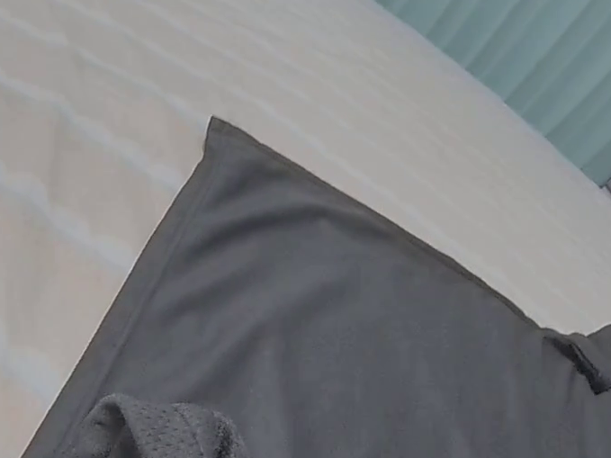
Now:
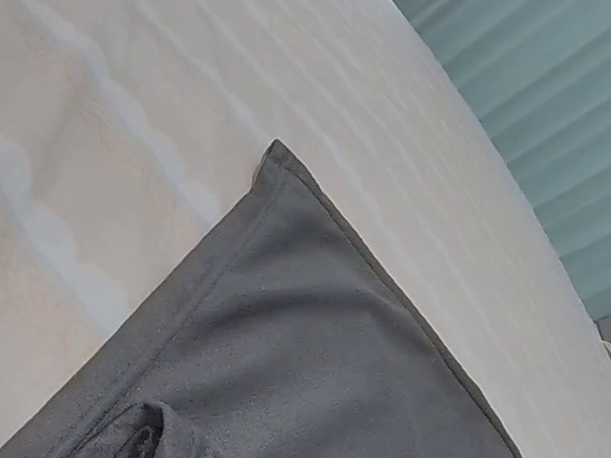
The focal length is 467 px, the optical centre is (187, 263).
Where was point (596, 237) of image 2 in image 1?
[573, 105]
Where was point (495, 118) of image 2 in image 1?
[442, 26]
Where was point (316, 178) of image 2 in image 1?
[254, 135]
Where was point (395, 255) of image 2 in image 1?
[343, 173]
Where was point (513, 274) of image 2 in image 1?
[482, 161]
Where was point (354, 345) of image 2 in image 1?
[315, 243]
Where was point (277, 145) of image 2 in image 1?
[215, 120]
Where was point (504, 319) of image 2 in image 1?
[476, 200]
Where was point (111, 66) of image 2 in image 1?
[74, 105]
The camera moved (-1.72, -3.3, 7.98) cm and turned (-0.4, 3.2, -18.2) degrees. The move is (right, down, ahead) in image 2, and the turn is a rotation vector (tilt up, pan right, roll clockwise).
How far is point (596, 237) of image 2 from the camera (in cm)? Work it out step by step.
In image 1: (573, 105)
Lens distortion: too large to triangulate
Estimated depth: about 130.2 cm
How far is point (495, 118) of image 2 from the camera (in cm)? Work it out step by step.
In image 1: (442, 26)
Lens distortion: too large to triangulate
Estimated depth: about 132.1 cm
